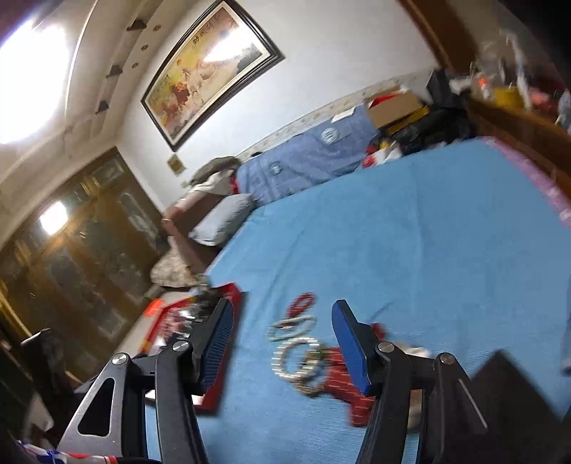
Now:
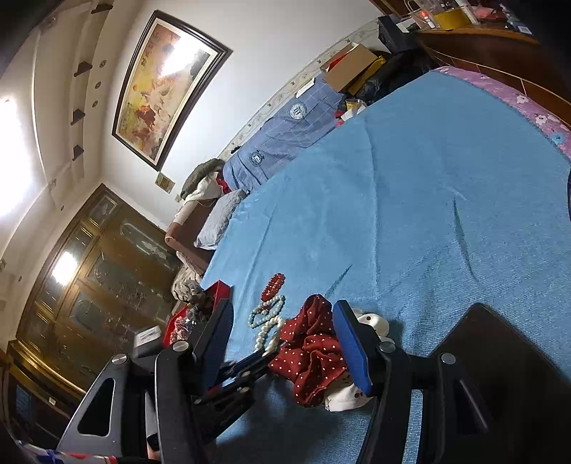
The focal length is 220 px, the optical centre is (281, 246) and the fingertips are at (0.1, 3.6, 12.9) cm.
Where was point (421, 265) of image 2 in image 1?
[456, 312]
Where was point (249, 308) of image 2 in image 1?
[268, 319]
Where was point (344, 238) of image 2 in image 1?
[385, 274]
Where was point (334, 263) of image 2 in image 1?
[374, 295]
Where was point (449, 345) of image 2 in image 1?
[476, 381]
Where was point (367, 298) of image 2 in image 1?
[406, 334]
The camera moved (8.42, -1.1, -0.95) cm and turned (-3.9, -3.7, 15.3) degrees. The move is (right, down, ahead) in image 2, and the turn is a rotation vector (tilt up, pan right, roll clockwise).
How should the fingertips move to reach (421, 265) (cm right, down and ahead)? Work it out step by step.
In image 1: (456, 312)
Lens distortion: too large to triangulate
Estimated depth ≈ 17.3 cm
Right of the camera ≈ 13.0 cm
Down from the camera ≈ 1.7 cm
From the fingertips = (right, down, depth) - fingertips = (13.0, 1.7, 17.3) - (0.1, 3.6, 12.9) = (12.9, -1.9, 4.4) cm
Would closing now pinch that exact spot? no
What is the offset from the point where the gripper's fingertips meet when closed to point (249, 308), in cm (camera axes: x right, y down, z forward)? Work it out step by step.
In image 1: (268, 319)
Lens distortion: small
Corrected for the turn = (268, 319) rotated by (3.9, 3.7, -15.3) degrees = (300, 302)
Disparity in x = 300 - 249 = 51 px
Pixels from centre = 300 - 281 = 19 px
Depth = (focal length · move right - pixels from centre · move ahead) / disparity = (220 · 8.42 - 19 · (-0.95)) / 51 = (1852.4 - (-18.05)) / 51 = 1870.45 / 51 = 36.7 cm
Right of the camera ≈ -5.6 cm
Down from the camera ≈ 10.6 cm
From the fingertips = (right, down, depth) - fingertips = (-5.6, 10.6, 36.7) - (0.1, 3.6, 12.9) = (-5.7, 7.0, 23.8) cm
Would closing now pinch that exact spot? no
